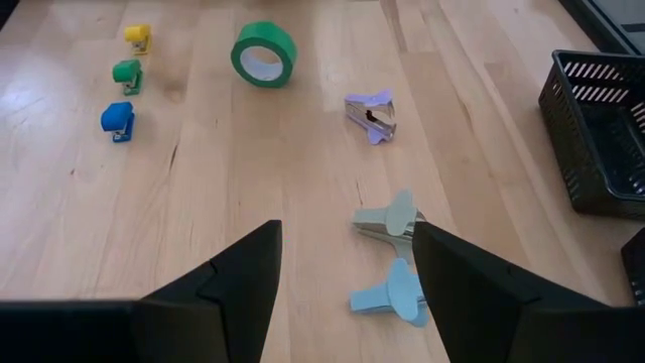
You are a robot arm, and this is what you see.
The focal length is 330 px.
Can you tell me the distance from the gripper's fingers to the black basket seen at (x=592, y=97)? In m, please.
About 0.358m

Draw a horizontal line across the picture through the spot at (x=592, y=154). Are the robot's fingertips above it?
No

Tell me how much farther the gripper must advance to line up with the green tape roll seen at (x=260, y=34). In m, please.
About 0.231m

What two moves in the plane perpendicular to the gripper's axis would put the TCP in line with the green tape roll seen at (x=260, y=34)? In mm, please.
Left 66mm; up 76mm

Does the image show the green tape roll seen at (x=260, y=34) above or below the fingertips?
Above

